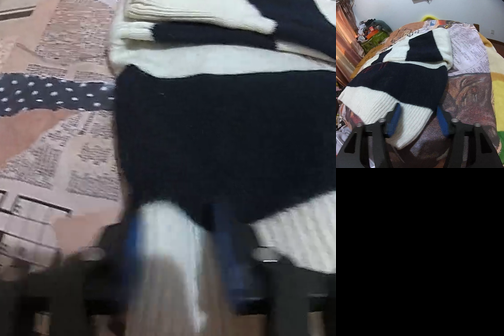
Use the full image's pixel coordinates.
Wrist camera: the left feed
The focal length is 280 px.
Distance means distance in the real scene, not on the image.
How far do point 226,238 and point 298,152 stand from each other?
0.06 meters

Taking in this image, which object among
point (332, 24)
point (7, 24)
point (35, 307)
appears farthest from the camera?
point (332, 24)

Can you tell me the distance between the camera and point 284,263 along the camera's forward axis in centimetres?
7.8

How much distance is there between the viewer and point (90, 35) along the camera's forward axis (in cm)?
20.3

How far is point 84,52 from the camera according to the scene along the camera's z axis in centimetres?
19.8

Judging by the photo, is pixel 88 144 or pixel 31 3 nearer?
pixel 88 144

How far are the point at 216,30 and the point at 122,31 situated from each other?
0.07 meters

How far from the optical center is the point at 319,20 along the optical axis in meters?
0.22

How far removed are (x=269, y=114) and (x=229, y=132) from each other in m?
0.02

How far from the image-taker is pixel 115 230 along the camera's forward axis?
0.330ft

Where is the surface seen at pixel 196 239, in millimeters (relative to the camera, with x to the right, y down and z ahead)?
(11, 30, 111)

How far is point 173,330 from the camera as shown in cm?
8.7

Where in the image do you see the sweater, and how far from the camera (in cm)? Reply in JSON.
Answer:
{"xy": [268, 132], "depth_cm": 13.2}

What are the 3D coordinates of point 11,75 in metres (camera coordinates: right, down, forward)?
(-0.124, -0.068, 0.182)

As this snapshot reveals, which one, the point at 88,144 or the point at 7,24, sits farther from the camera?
the point at 7,24

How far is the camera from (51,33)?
7.76 inches

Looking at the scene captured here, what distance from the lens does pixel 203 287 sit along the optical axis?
0.317 ft
